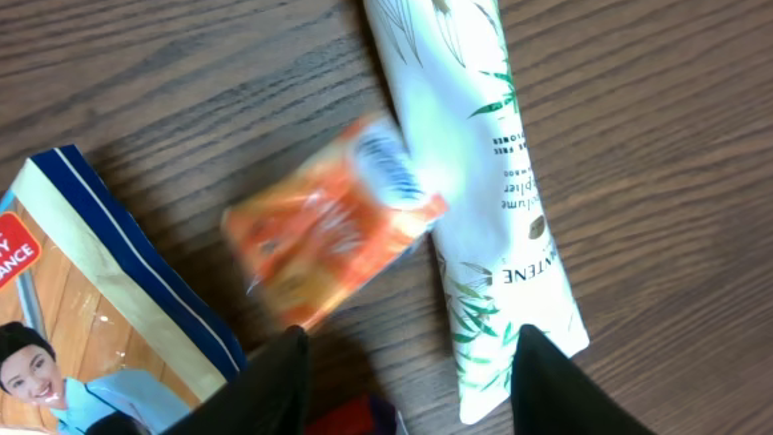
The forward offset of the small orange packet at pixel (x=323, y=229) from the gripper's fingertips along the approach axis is sixty-eight millimetres.
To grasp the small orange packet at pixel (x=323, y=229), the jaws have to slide left.
